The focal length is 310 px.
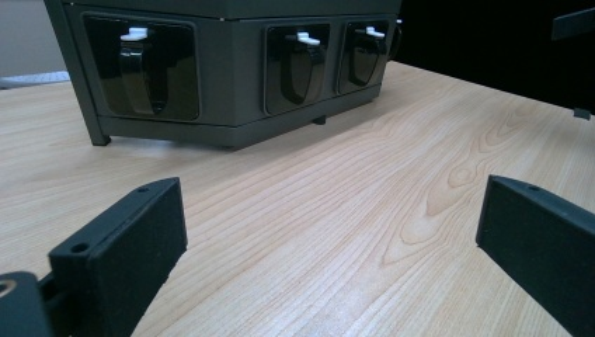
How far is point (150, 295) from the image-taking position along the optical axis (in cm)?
7.6

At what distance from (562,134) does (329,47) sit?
14.60 inches

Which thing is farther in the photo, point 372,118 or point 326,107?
point 372,118

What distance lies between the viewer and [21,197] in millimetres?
232

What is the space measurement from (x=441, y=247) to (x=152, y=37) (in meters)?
0.273

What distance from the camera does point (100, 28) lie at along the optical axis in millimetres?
239

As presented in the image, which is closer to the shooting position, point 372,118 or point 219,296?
point 219,296

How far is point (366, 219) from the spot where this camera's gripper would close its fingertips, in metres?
0.141

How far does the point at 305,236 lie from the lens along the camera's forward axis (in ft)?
0.729

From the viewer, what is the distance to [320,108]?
1.221 ft

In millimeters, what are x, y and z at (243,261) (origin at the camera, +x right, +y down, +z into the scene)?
(-35, 60, 198)

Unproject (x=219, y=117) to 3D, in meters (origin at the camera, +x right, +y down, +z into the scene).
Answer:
(-0.073, -0.049, 0.285)

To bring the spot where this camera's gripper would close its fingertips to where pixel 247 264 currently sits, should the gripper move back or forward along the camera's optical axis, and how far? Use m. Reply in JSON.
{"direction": "forward", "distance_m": 0.082}

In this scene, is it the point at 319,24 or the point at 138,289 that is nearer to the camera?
the point at 138,289

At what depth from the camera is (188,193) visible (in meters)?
0.253

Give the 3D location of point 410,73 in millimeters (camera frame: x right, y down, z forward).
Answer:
(248, -211, 671)

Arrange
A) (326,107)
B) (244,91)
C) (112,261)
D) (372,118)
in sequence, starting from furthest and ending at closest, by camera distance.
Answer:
(372,118)
(326,107)
(244,91)
(112,261)

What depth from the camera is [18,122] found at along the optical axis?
1.089 ft

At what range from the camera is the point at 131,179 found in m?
0.263

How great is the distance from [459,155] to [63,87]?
0.534m

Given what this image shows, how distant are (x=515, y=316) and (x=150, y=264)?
0.206 metres

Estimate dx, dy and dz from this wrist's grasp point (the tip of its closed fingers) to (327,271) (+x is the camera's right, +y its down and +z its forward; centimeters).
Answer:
(1.0, 5.9, 8.4)

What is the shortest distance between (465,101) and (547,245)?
0.500 m

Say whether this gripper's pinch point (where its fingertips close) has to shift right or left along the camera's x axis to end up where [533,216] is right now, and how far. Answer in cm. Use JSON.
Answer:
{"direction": "right", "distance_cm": 5.1}

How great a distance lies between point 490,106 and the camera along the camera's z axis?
496 mm

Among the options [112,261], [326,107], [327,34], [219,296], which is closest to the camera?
[112,261]

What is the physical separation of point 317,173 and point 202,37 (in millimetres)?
155
